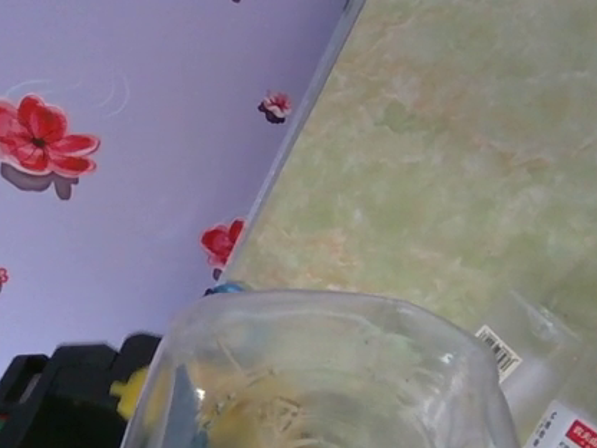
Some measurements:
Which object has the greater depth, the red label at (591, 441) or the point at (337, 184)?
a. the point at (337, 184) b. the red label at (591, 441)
a.
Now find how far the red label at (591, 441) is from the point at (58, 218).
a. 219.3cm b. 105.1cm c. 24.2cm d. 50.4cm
d.
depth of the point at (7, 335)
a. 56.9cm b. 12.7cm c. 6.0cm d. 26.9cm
a.
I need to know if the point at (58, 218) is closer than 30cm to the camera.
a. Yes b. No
b.
